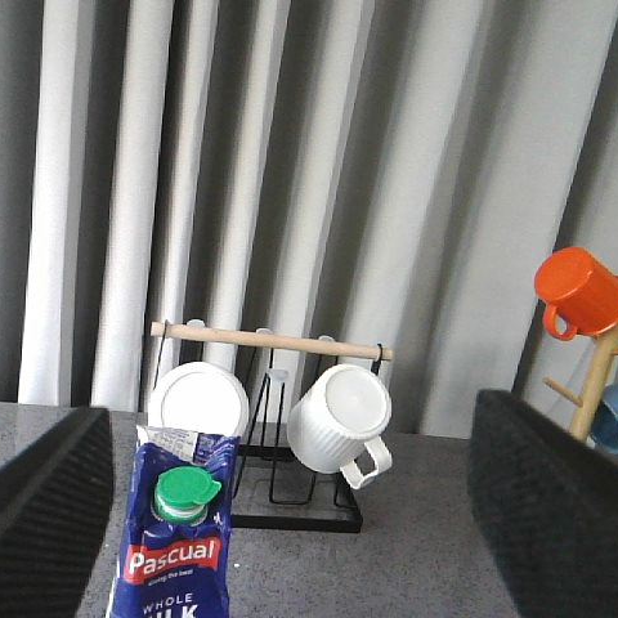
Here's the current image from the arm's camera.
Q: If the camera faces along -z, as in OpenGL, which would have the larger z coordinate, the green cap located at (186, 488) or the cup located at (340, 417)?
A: the green cap
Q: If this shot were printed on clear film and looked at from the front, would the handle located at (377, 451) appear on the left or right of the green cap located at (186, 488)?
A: right
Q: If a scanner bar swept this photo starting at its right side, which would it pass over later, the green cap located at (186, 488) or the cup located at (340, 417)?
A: the green cap
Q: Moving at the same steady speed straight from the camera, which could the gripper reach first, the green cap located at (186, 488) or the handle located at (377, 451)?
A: the green cap
